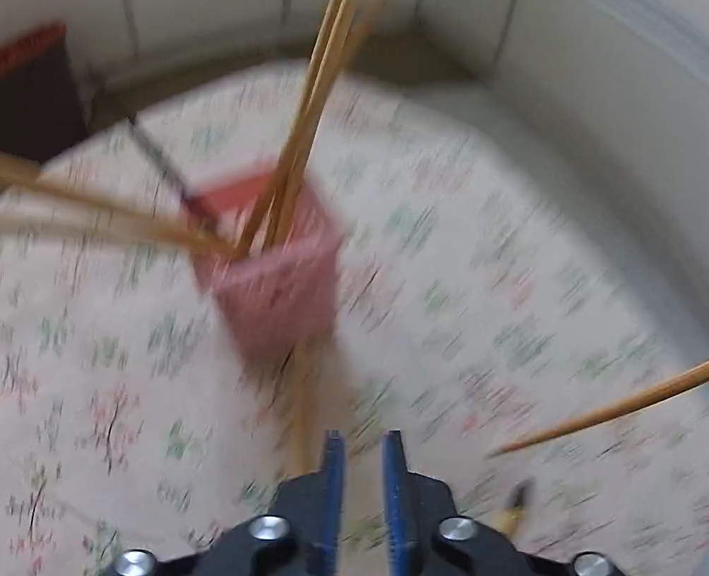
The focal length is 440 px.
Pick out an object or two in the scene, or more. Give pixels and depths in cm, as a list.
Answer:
- loose wooden chopstick (306,421): 25.9 cm
- floral tablecloth (50,371): 26.4 cm
- pink basket (272,279): 21.0 cm

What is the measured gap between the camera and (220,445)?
24.6 cm

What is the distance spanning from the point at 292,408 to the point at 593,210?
772mm

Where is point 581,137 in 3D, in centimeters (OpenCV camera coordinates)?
(47.5, -33.4, 80.0)

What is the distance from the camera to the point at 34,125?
2.187 ft

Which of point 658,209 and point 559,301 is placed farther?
point 658,209

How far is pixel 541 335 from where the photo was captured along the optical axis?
302 millimetres

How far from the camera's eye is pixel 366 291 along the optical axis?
31.5cm

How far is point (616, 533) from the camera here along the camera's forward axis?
21.8 centimetres

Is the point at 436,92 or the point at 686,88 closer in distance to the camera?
the point at 686,88

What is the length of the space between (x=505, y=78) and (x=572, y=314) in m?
0.851

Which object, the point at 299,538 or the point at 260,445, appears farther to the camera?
the point at 260,445

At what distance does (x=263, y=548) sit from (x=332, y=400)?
0.202m

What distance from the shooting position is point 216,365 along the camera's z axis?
0.277 metres

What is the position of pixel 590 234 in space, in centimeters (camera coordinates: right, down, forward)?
(44.6, -11.2, 74.0)

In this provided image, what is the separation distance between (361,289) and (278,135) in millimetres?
196

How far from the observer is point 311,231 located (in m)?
0.242

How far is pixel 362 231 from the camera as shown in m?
0.347
